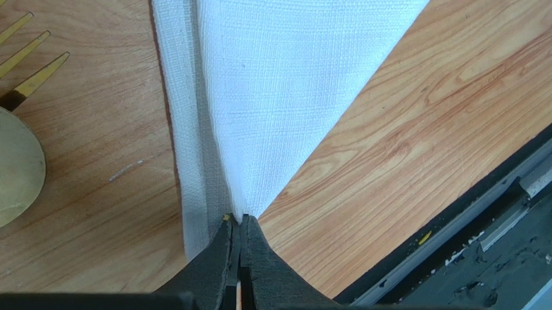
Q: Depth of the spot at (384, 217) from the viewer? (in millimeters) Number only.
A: 207
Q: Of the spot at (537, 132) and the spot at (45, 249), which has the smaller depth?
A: spot at (45, 249)
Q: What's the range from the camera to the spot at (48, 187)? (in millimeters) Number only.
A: 111
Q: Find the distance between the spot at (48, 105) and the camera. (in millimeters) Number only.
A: 106
